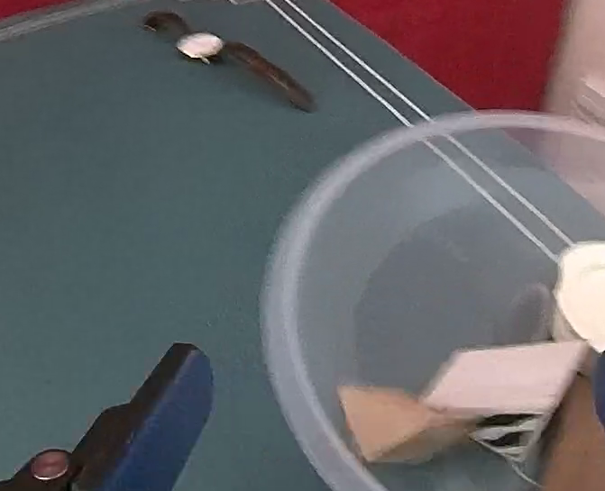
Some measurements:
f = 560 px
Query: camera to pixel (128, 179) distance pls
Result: Depth: 0.28 m.
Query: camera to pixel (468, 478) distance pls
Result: Depth: 0.17 m.
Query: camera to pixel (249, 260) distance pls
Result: Depth: 0.24 m.
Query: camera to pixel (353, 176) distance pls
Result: Depth: 0.23 m.
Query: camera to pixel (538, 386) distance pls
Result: Depth: 0.16 m.
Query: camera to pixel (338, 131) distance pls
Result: Depth: 0.31 m.
